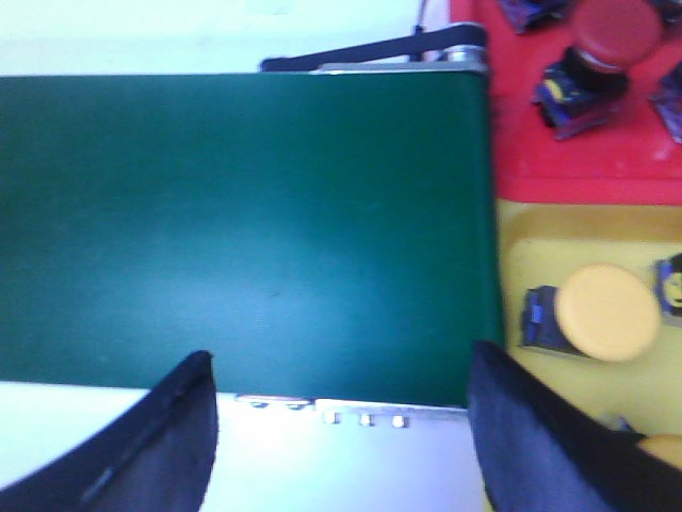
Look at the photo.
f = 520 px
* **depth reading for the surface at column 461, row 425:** 0.274 m
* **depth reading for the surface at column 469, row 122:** 0.238 m
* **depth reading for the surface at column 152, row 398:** 0.091 m
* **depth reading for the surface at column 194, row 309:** 0.225 m
